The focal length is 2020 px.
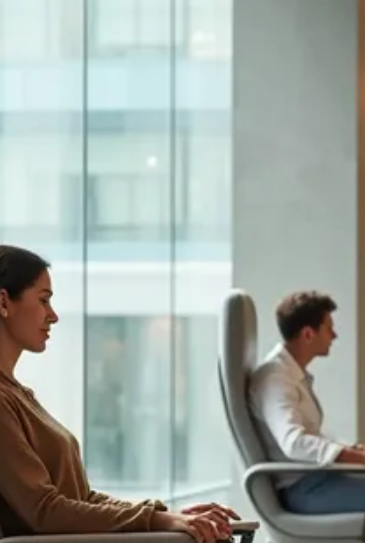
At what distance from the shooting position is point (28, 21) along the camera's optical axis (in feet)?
26.0

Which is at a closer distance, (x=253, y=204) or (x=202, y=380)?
(x=253, y=204)

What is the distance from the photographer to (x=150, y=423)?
10003 mm

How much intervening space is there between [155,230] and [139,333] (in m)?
0.61

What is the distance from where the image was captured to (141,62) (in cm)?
990

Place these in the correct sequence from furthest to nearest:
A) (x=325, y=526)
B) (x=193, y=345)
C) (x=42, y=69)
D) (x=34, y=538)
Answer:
(x=193, y=345), (x=42, y=69), (x=325, y=526), (x=34, y=538)

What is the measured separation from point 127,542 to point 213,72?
7.87 meters

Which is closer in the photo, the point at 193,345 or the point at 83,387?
the point at 83,387

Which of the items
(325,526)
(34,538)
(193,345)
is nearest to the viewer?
(34,538)

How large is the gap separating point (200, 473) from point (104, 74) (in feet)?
8.67

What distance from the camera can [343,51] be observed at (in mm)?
9193

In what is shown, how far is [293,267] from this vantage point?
915 cm

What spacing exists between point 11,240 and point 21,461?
12.7ft

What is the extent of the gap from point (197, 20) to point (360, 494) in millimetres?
4789

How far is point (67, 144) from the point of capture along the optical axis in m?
8.44

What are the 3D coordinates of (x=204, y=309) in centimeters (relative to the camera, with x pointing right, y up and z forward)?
(12, -20, 1096)

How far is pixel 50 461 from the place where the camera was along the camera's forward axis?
4.06 meters

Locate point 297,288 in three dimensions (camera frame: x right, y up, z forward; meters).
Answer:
(0.52, -0.08, 9.14)

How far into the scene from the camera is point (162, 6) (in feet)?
33.9

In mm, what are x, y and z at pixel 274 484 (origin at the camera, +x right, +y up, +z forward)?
(317, -731, 6917)

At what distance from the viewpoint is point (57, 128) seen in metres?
8.31

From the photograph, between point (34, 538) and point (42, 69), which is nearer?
point (34, 538)

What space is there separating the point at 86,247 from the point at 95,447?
90 centimetres
